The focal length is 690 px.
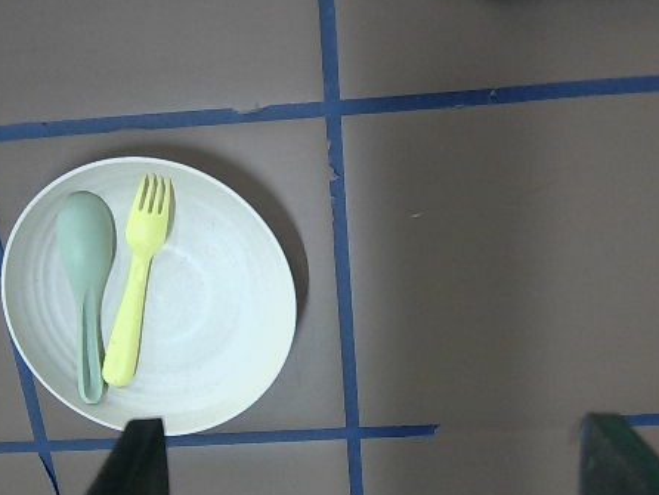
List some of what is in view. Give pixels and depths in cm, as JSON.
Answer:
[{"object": "plate", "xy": [214, 312], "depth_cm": 48.3}]

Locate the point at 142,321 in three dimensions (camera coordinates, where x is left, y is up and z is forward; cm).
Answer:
(13.1, -5.2, 48.3)

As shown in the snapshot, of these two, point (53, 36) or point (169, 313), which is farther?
point (169, 313)

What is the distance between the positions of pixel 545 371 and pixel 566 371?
1.4 cm

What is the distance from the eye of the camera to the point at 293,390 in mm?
501

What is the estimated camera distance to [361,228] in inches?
18.22

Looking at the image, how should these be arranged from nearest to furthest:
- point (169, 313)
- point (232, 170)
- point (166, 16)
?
1. point (166, 16)
2. point (232, 170)
3. point (169, 313)

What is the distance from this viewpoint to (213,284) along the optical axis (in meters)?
0.477

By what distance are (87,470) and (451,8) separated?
16.64 inches

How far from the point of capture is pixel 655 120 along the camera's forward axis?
17.11 inches

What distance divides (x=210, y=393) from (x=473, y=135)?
0.255 m

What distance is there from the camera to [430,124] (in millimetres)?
441

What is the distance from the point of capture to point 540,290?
46.9 cm

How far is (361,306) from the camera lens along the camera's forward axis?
47.9 cm

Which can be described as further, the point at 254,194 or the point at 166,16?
the point at 254,194

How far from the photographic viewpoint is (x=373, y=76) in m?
0.434

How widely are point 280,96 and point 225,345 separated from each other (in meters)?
0.177

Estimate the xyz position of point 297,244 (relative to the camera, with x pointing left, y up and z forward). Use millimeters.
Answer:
(22, 2, 469)
